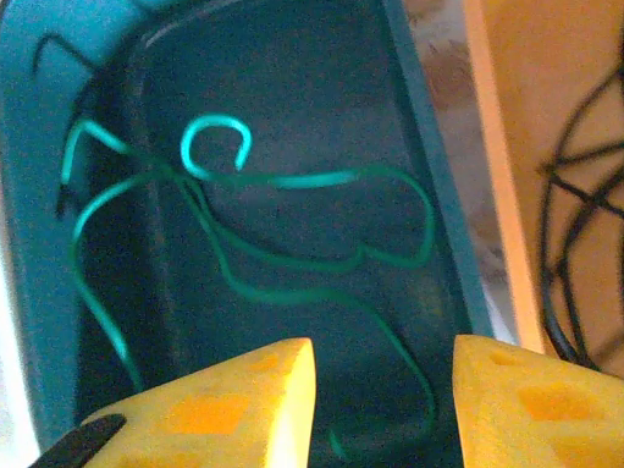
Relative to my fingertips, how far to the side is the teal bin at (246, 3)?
64 mm to the left
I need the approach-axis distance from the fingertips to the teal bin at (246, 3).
About 175 mm
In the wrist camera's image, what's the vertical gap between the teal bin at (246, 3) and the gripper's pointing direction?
52 mm up
